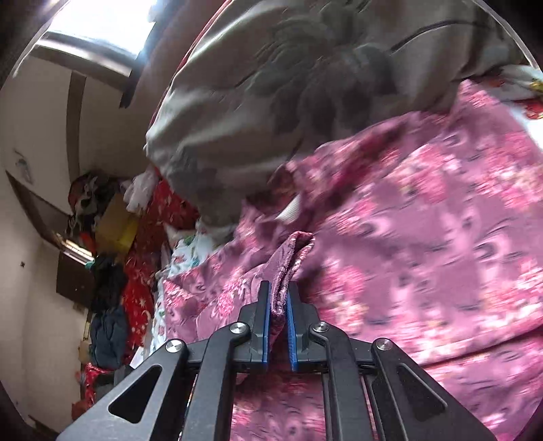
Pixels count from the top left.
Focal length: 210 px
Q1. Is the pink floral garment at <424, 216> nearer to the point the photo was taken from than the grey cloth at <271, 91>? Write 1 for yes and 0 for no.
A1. 1

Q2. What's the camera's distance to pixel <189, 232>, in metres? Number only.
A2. 0.612

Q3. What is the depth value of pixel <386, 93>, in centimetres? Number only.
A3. 14.0

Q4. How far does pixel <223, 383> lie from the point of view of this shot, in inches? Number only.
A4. 1.8

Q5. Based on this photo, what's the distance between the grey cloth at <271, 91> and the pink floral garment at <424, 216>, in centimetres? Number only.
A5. 18.5

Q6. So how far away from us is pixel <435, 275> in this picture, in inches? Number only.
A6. 4.1

